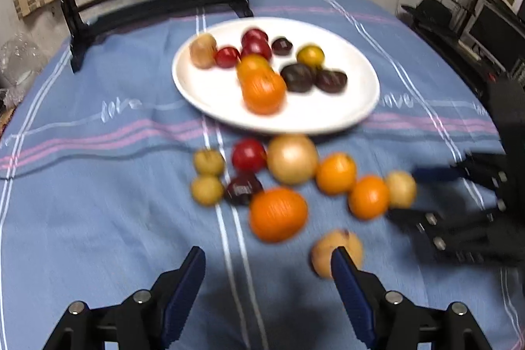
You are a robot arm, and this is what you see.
Prompt: Is the large orange's width under 3.3 inches? Answer yes or no.
Response: Yes.

Prompt: Compute the norm of the vector from the white plate at (209, 95) to the large orange at (277, 214). (in inches)
Response: 6.6 inches.

